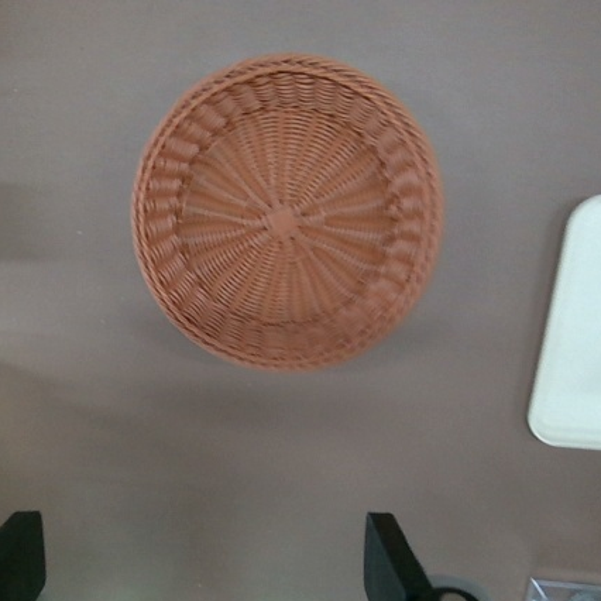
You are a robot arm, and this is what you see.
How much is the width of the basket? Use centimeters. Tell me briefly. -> The width of the basket is 29.2 cm.
